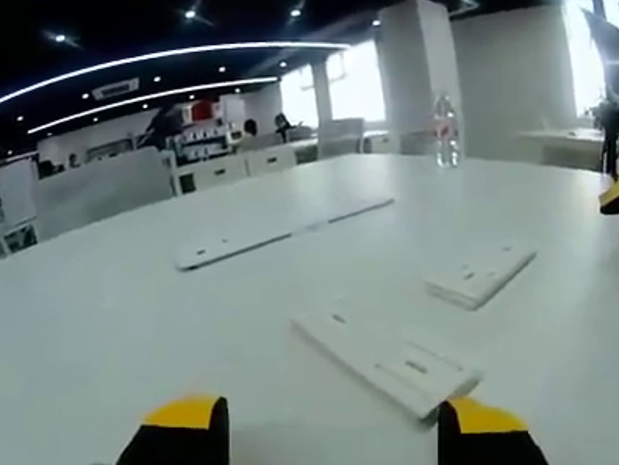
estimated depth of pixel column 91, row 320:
0.8 feet
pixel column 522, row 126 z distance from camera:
12.0 feet
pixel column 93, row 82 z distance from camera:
13.8 feet
